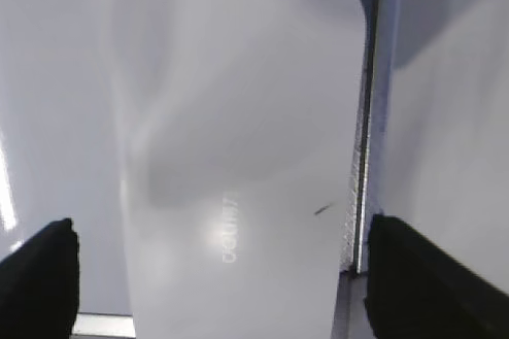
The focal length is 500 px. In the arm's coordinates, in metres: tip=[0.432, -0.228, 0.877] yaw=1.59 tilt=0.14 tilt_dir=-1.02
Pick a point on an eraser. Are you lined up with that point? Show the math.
Eraser: at (238, 123)
Going straight down, the gripper lands at: (225, 214)
Gap right in the image: about 0.002 m
Gap up in the image: about 0.025 m
Image right, in the arm's axes = (cos(yaw), sin(yaw)) = (cos(1.59), sin(1.59)) = (-0.019, 1.000)
Image up, in the arm's axes = (-sin(yaw), cos(yaw)) = (-1.000, -0.019)
Move = gap right * image right + gap up * image up = 0.002 * (-0.019, 1.000) + 0.025 * (-1.000, -0.019) = (-0.025, 0.002) m
Goal = tip + move = (0.432, -0.228) + (-0.025, 0.002) = (0.407, -0.226) m
Distance to move = sqrt((-0.025)^2 + 0.002^2) = 0.025 m
Lined up (within 0.02 m)? 0.025 >= 0.02, so no
